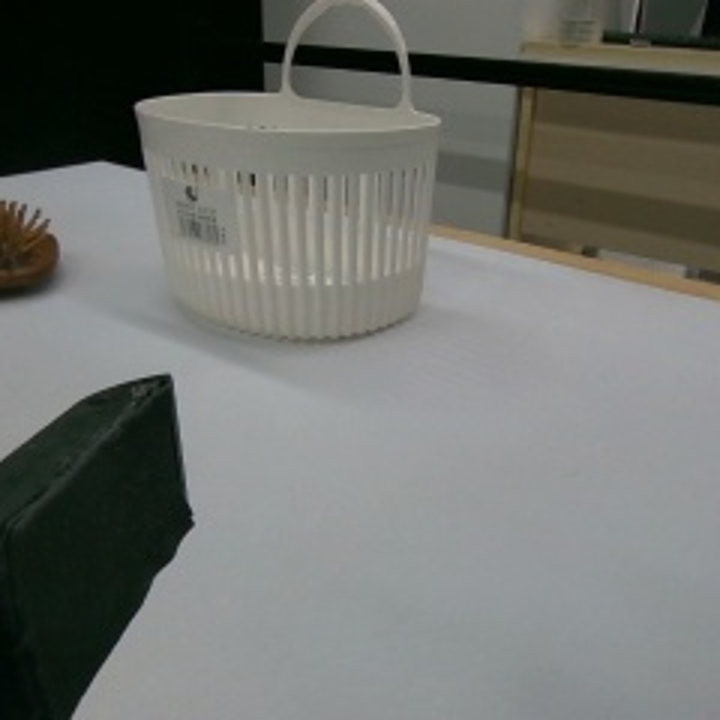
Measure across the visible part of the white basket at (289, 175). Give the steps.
True span ≈ 13.8 cm
Edge pixels: (155, 202), (435, 149)
Span in pixels = √((435 - 155)² + (202 - 149)²) = 285 px
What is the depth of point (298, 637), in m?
0.169
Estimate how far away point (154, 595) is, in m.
0.179
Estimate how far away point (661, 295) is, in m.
0.408
